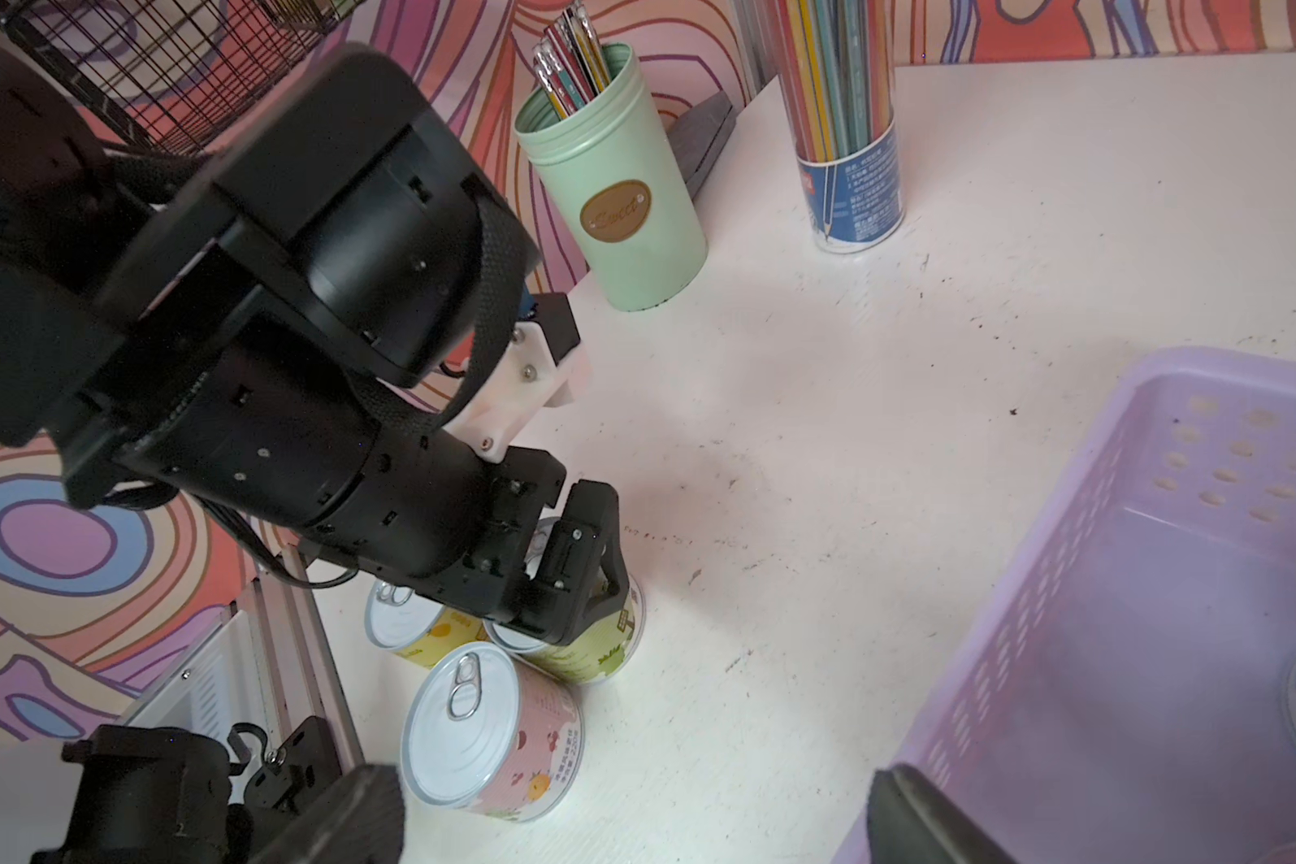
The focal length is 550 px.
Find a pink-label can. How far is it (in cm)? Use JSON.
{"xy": [482, 734], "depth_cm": 26.8}
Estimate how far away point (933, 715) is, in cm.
17.3
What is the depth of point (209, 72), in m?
0.371
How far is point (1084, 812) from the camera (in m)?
0.207
